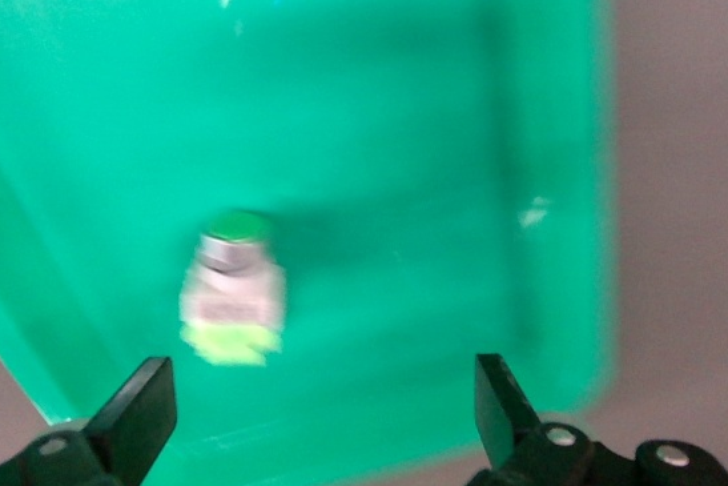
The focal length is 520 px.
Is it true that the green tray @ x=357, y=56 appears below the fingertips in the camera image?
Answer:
no
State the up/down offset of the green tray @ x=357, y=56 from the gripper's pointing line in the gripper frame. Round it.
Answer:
4 inches up
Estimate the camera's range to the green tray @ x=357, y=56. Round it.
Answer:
roughly 8 inches
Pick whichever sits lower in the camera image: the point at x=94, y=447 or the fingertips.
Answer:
the point at x=94, y=447
